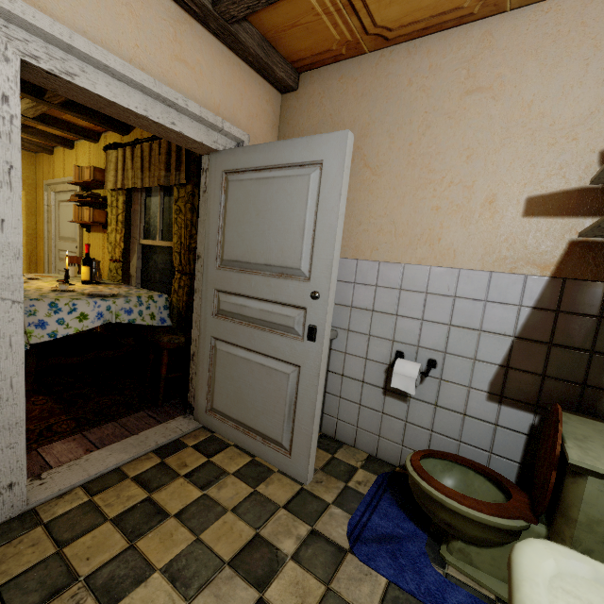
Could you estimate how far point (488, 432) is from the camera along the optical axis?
1.88 metres

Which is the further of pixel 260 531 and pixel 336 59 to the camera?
pixel 336 59

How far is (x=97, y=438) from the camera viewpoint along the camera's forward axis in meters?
2.17

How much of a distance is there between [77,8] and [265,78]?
132 centimetres

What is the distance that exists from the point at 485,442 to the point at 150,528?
1.96m

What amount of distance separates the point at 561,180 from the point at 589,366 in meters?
1.01

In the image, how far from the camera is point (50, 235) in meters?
5.57

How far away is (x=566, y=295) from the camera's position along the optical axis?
1.64 metres

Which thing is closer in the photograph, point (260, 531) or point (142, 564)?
point (142, 564)

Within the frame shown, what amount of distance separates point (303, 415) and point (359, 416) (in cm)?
68

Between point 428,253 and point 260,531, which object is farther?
point 428,253

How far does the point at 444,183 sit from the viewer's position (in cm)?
194

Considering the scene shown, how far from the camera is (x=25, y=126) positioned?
171 inches

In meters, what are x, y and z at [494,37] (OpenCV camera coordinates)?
(1.12, -1.54, 1.76)

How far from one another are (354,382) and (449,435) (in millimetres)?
720

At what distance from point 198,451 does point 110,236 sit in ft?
10.7

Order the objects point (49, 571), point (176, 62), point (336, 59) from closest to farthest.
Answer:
point (49, 571), point (176, 62), point (336, 59)

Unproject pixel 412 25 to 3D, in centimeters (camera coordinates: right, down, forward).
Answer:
(69, -172, 188)

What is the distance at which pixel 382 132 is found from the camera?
2.14 meters

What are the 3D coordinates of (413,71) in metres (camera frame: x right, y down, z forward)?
(0.74, -1.53, 2.01)

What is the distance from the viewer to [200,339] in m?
2.38

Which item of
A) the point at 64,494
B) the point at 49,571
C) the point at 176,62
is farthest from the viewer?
the point at 176,62

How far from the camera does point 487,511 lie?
4.42 ft
